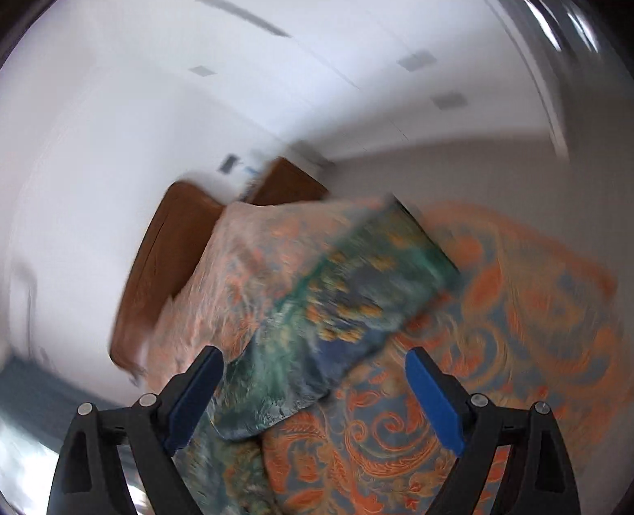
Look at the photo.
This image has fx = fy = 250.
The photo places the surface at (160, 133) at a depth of 5 feet.
